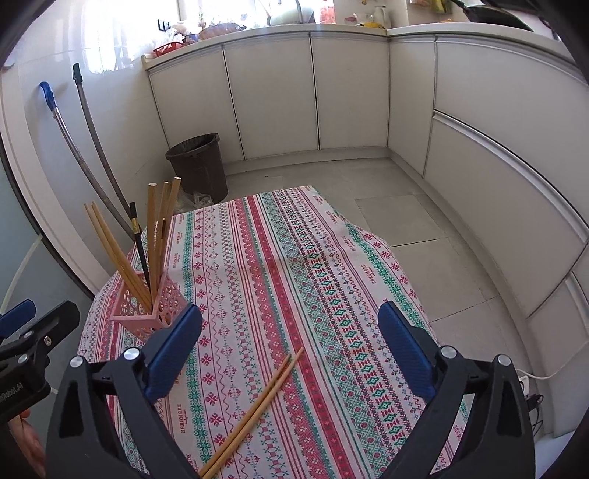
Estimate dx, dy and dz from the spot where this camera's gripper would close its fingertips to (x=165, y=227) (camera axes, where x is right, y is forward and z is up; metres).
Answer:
(-0.138, 0.093, 0.054)

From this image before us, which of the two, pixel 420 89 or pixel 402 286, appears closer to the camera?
pixel 402 286

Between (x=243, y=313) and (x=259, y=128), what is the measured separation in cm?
98.8

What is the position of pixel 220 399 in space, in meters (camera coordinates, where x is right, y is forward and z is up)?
(-0.086, 0.220, -0.190)

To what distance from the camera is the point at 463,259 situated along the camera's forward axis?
2.048 feet

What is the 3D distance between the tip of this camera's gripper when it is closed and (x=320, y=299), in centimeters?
19.5

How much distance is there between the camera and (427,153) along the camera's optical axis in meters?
0.77

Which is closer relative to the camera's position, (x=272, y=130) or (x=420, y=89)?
(x=420, y=89)

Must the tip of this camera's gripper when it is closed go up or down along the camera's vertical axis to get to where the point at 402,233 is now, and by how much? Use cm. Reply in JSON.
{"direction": "up", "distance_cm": 7.4}

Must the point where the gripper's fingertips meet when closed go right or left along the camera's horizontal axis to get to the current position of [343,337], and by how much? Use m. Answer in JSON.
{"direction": "right", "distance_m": 0.067}

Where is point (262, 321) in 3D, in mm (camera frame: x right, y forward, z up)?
(-38, 298, -107)

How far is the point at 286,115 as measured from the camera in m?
0.99

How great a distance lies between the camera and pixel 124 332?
291 millimetres

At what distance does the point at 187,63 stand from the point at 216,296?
42.24 inches

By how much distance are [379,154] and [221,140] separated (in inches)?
34.59

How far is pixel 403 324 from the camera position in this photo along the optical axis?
8.7cm

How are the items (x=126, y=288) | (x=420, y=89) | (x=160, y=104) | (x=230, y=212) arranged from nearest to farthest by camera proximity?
(x=126, y=288) → (x=230, y=212) → (x=420, y=89) → (x=160, y=104)

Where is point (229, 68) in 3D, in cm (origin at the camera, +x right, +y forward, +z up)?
(-28.1, 78.7, 80.8)

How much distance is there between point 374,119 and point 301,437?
1284 millimetres

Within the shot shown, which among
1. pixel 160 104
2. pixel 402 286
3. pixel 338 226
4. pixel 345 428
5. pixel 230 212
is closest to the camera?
pixel 345 428

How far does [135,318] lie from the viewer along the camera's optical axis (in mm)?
201

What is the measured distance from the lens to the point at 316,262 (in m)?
0.36

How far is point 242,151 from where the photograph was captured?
110.4cm

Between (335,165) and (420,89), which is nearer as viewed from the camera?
(420,89)

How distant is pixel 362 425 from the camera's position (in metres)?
0.18

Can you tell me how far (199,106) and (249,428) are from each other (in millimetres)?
1197

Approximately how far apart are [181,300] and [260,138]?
99.7cm
